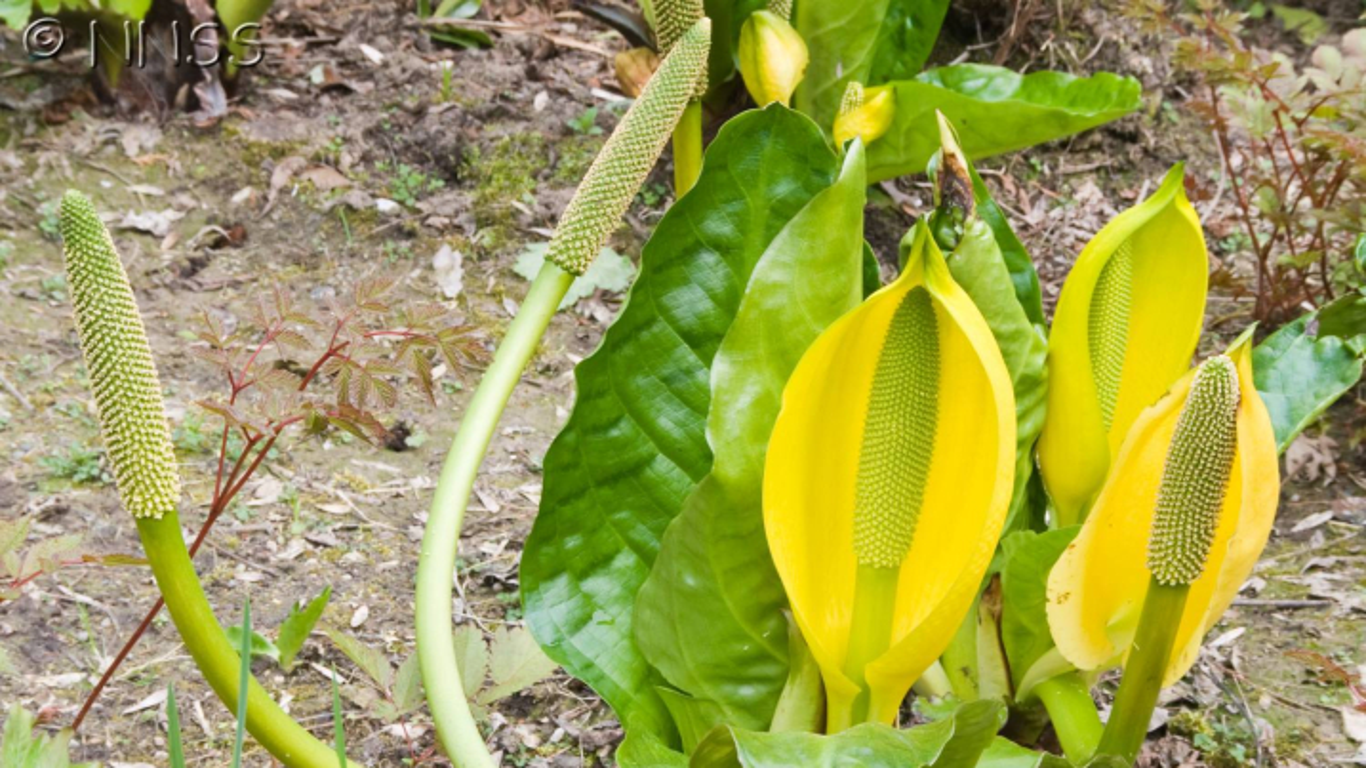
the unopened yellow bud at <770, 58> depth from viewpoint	49 inches
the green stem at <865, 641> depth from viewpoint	34 inches
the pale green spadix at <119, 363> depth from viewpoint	30 inches
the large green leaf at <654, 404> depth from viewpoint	37 inches
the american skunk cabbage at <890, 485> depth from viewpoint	32 inches
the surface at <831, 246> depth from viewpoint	35 inches
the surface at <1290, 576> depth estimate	50 inches
